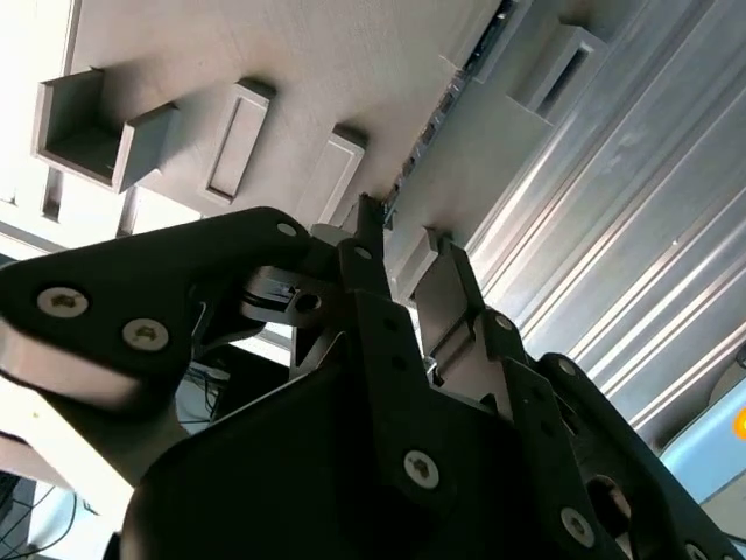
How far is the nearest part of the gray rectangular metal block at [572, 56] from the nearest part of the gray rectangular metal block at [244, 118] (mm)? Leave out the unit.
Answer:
105
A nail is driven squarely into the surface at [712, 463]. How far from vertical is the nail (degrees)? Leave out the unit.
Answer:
7
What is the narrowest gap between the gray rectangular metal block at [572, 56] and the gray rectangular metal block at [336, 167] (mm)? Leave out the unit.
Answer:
67
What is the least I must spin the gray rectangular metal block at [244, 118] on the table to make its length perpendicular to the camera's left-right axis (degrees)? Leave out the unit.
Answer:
27
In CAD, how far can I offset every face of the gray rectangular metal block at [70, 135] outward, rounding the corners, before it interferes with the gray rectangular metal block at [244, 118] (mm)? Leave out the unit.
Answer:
22
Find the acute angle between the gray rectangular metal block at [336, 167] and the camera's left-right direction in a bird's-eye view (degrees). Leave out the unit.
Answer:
64
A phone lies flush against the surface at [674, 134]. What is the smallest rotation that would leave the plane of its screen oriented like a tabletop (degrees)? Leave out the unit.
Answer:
0
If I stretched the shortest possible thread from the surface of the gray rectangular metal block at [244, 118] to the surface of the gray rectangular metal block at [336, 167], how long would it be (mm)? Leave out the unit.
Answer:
29
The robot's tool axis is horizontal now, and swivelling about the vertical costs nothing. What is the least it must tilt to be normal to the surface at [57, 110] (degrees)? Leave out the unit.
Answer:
5
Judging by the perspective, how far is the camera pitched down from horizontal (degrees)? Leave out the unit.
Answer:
58
